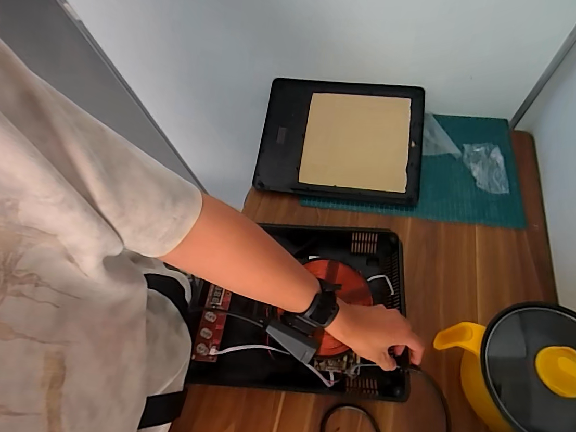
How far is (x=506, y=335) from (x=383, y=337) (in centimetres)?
19.8

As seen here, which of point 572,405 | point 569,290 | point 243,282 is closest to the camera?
point 243,282

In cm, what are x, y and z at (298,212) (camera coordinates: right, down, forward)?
(2.6, -0.7, 72.3)

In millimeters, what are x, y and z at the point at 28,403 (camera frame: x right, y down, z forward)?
(-177, 130, 251)

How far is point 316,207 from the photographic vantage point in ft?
2.353

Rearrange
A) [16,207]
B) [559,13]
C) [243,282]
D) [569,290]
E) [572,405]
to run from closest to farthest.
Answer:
[16,207] → [243,282] → [572,405] → [569,290] → [559,13]

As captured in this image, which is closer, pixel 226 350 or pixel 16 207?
pixel 16 207

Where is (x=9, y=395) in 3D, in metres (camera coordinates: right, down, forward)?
(-0.182, 0.119, 0.241)

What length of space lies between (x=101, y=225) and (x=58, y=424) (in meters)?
0.151

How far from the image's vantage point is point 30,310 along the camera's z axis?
26.9 centimetres

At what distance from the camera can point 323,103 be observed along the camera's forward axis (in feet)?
2.589

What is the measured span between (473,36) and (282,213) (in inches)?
22.03

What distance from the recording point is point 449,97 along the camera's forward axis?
864 millimetres

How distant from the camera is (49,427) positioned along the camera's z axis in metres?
0.260

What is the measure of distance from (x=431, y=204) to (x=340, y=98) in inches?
13.12

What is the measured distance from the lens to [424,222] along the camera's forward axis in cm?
65.8

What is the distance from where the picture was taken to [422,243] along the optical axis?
63.5 centimetres

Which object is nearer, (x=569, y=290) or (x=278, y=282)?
(x=278, y=282)

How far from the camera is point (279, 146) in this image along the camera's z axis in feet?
2.577

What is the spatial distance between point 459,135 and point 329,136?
13.09 inches

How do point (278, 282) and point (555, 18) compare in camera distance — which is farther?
point (555, 18)

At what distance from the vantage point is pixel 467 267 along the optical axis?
0.610 m

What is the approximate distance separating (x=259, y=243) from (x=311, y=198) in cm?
37.4
